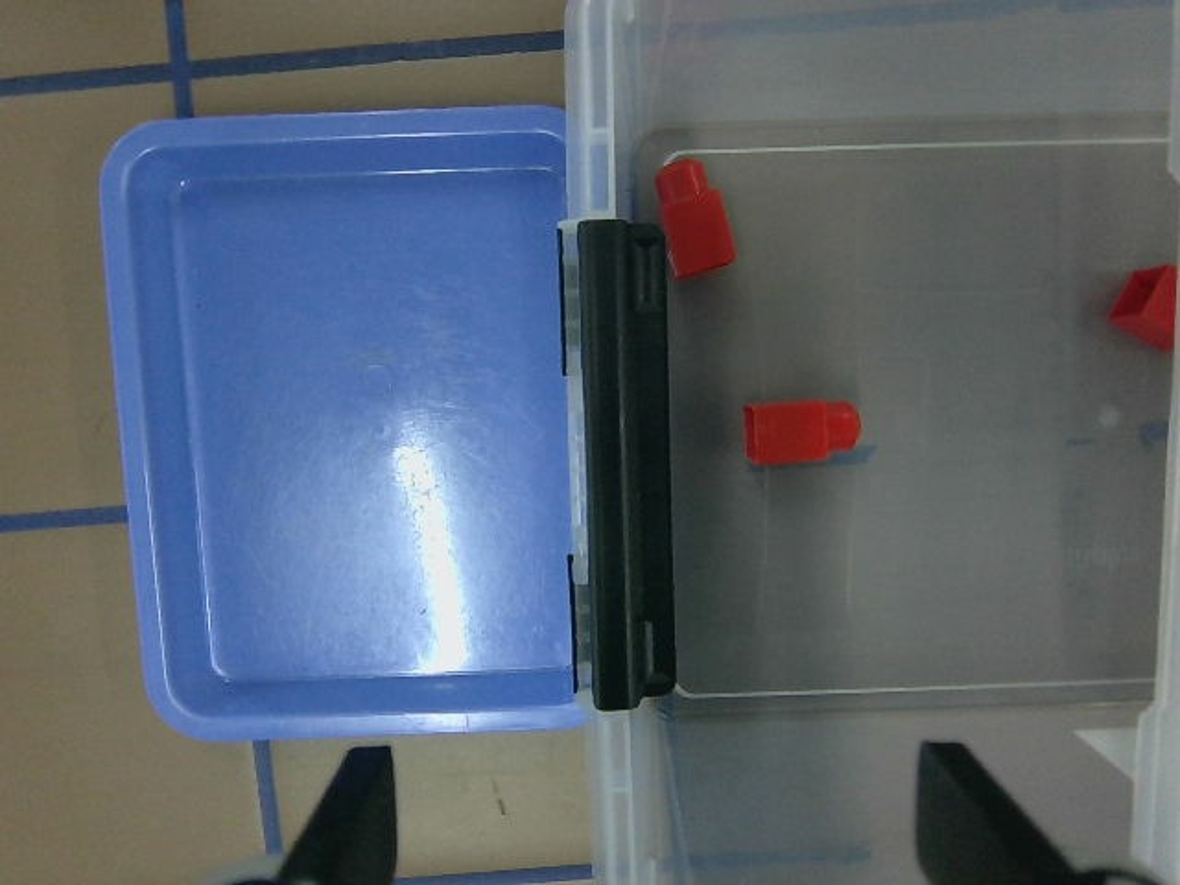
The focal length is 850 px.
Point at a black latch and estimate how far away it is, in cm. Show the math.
Location: (620, 253)
Endpoints: (620, 221), (636, 704)
Size in the image = √((636 − 620)² + (704 − 221)²) = 483 px
Real size ≈ 17.6 cm
Depth = focal length × real size ÷ size in the image = 850 × 17.6 ÷ 483 = 31.0 cm
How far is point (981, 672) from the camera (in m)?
0.494
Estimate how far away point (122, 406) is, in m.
0.453
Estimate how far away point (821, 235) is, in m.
0.469
